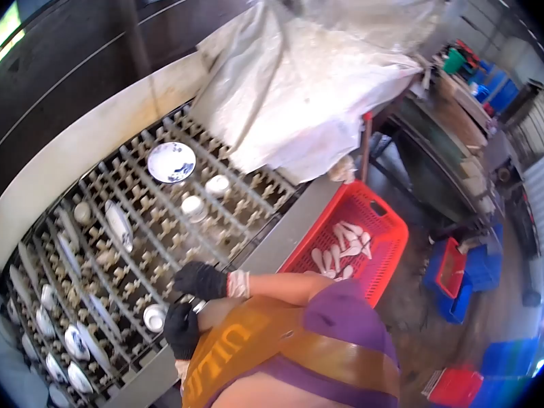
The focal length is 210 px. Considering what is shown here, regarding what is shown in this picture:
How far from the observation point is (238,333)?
26.7cm

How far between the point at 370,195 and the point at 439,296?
5.292 ft

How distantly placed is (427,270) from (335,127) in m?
1.881

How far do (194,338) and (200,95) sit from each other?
81.1cm

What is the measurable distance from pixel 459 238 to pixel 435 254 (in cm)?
42.5

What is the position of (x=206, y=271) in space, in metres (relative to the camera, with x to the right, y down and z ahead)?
(-0.142, 0.149, 0.427)

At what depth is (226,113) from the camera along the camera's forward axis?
0.696 m

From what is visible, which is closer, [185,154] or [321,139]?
[321,139]

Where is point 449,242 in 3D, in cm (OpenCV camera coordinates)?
(180.4, 39.1, 151.6)

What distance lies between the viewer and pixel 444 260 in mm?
1448

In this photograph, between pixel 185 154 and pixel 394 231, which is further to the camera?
pixel 394 231

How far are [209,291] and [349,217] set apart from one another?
695mm

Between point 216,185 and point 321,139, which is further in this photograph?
point 216,185

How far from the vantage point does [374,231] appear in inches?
34.34

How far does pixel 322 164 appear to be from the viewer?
61.7 cm

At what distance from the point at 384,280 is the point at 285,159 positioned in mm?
571

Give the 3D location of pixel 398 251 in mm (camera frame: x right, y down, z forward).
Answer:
(506, 188, 709)

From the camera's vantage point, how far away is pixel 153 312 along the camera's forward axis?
40.4 cm

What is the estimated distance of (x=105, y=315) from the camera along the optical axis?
0.325 m

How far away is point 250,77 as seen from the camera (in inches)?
26.42

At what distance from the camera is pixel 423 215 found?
1.803m
